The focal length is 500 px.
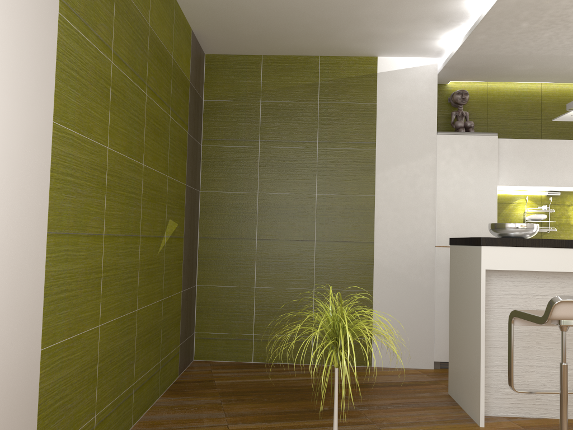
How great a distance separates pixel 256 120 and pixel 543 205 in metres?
2.88

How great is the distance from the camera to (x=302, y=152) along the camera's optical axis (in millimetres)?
4440

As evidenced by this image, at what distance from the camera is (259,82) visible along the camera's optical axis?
4.49 m

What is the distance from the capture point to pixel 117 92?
2457 millimetres

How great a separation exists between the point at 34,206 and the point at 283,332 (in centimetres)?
296

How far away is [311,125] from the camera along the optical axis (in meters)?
4.45

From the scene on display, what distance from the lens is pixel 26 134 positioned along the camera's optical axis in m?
1.67

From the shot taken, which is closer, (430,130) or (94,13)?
(94,13)

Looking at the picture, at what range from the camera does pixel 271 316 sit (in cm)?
438

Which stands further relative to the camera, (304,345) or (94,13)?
(304,345)

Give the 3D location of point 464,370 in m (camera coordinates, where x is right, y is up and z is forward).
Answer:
(1.17, -1.03, 3.27)

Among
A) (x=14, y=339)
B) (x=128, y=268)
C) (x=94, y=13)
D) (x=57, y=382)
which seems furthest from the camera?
(x=128, y=268)

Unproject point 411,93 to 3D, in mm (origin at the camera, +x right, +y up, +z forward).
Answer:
(1118, 1083, 4438)

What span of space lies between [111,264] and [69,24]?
3.62 ft

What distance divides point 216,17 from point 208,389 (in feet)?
9.04

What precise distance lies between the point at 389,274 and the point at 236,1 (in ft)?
8.30

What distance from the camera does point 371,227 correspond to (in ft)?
14.4

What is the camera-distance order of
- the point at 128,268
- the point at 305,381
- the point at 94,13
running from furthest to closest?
the point at 305,381, the point at 128,268, the point at 94,13

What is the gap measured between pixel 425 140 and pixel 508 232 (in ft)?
4.70

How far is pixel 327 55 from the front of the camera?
4472mm

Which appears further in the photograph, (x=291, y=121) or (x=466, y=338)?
(x=291, y=121)

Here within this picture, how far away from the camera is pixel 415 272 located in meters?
4.35

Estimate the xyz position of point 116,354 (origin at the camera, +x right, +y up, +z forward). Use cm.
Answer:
(-87, -71, 253)
